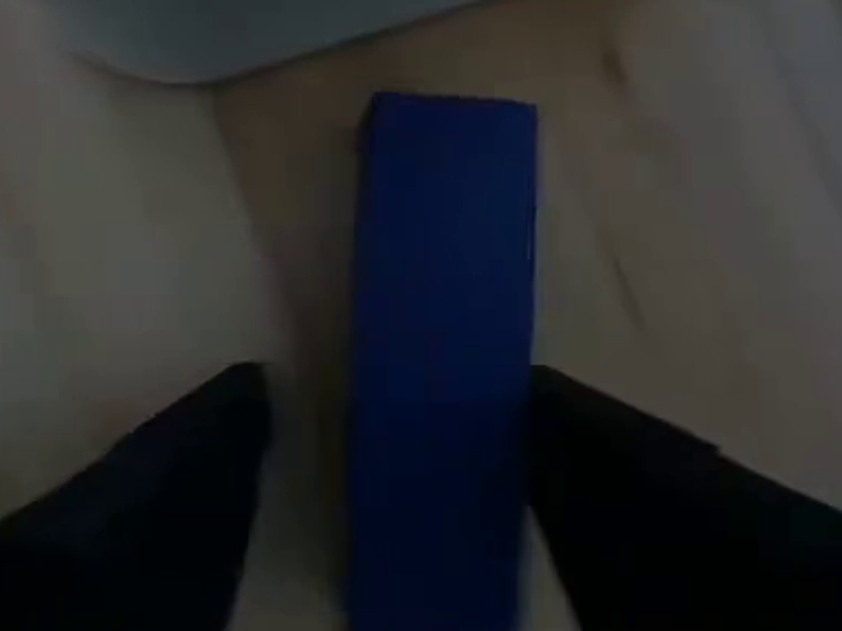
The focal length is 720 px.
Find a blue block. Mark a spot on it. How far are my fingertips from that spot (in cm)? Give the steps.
Where the fingertips would meet: at (394, 393), depth ≈ 10.9 cm
Blue block: at (442, 260), depth ≈ 8.4 cm
Forward = object depth − fingertip depth = 8.4 − 10.9 = -2.5 cm
Right of the fingertips ≈ 0.3 cm
Down from the fingertips ≈ -2.0 cm
Distance = √(forward² + right² + down²) = √((-2.5)² + 0.3² + (-2.0)²) = 3.2 cm
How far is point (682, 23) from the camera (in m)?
0.106
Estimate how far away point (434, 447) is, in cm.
8.3
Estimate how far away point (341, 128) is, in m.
0.101
